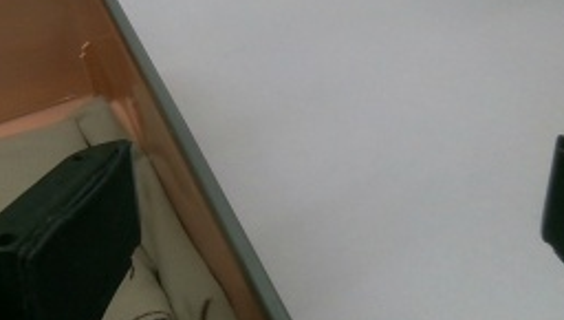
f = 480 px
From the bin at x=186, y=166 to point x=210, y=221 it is 0.8 in.
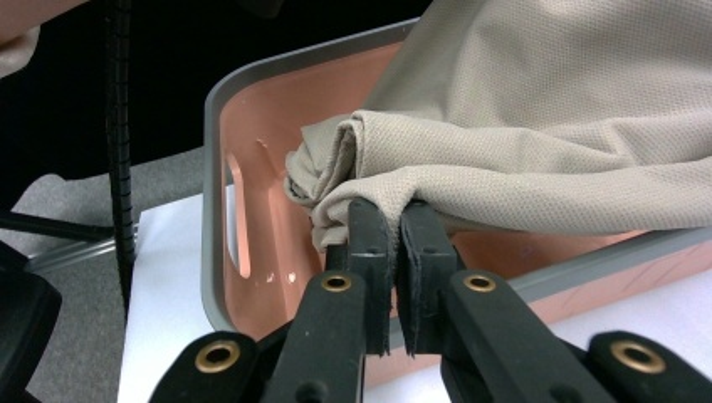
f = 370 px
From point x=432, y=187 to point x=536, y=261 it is 5.4 in.
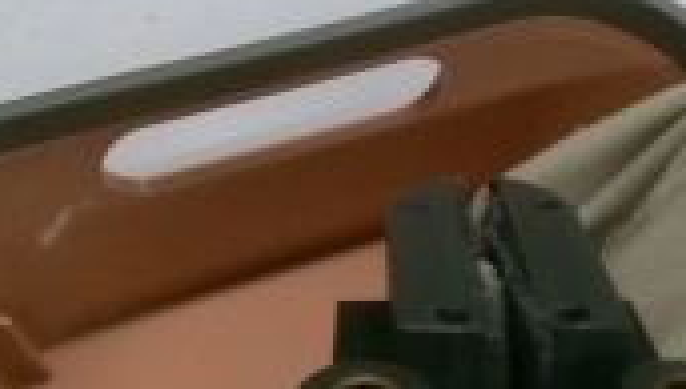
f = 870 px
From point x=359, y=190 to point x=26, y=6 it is 5.8 in.
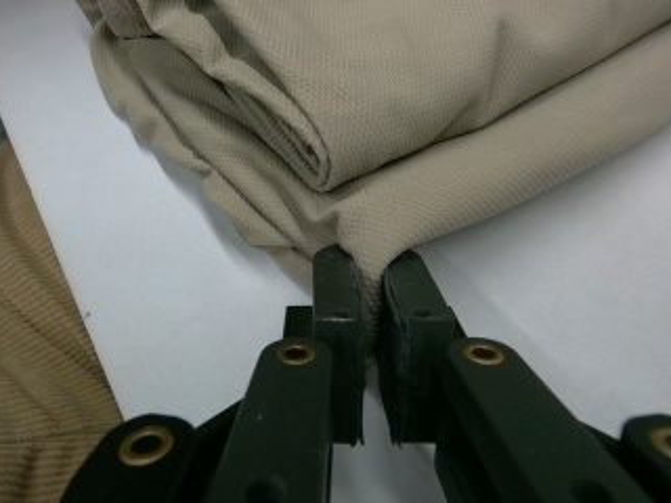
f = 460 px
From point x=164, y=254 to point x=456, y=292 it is 3.2 in.
